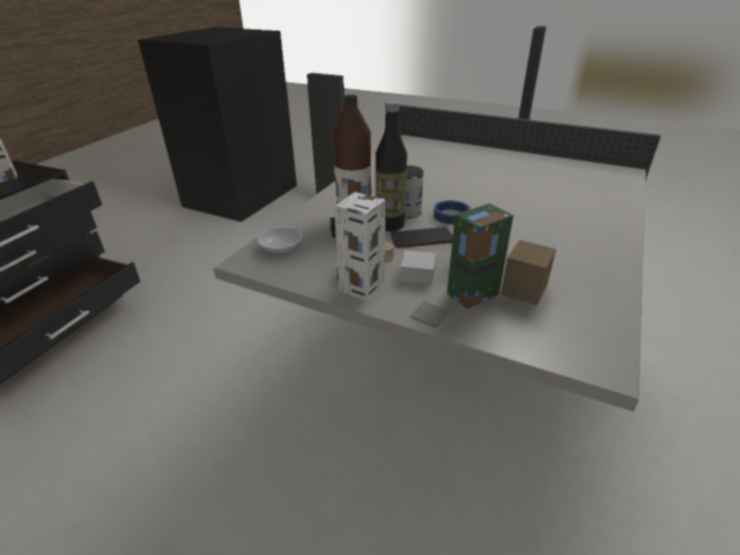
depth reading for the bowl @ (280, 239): 1117 mm
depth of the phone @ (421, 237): 1112 mm
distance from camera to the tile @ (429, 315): 877 mm
